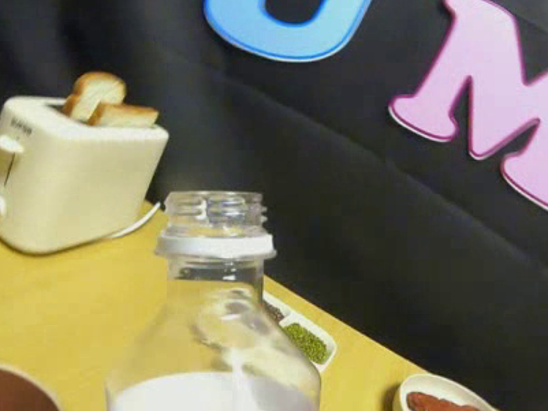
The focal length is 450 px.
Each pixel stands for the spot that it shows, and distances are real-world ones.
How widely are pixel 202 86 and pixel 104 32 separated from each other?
10.94 inches

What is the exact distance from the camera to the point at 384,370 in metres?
0.53

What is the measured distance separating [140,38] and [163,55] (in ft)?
0.23

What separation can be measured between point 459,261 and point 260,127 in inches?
16.49

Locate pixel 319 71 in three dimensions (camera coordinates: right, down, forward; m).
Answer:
(0.079, -0.256, 0.716)

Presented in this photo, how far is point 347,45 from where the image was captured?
69.8 cm

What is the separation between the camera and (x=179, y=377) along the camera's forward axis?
95 mm

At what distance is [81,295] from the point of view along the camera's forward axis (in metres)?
0.41

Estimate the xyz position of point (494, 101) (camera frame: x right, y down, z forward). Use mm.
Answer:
(356, -196, 645)

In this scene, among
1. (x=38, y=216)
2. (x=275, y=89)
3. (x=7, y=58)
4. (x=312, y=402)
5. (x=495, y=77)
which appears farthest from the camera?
(x=7, y=58)

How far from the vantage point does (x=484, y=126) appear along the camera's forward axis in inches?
25.78

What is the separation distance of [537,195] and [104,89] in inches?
26.12

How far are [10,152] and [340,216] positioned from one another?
511mm

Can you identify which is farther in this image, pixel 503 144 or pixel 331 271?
pixel 331 271

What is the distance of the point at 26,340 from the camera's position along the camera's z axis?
310 mm

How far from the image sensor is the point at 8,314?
331mm

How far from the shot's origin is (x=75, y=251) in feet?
1.62

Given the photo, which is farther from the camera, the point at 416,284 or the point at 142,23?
the point at 142,23

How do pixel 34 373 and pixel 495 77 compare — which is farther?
pixel 495 77

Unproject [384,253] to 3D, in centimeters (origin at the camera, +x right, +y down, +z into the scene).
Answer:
(18.4, 8.7, 72.0)

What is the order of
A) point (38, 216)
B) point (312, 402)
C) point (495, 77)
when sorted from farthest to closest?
point (495, 77) → point (38, 216) → point (312, 402)

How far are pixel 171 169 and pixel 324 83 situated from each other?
1.071 feet

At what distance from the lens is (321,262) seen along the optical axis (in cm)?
75.1
